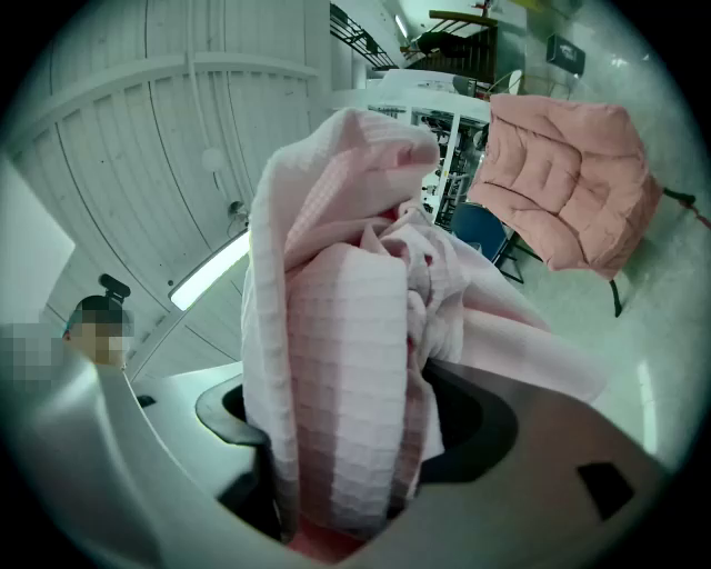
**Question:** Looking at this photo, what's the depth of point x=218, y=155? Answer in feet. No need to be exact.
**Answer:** ~3 feet.

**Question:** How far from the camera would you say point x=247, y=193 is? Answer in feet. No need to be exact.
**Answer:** ~5 feet.

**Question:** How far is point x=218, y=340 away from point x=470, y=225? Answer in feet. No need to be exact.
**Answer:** ~10 feet.

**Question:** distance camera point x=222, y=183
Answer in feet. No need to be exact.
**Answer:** ~4 feet.

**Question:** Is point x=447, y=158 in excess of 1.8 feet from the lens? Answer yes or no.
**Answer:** Yes.

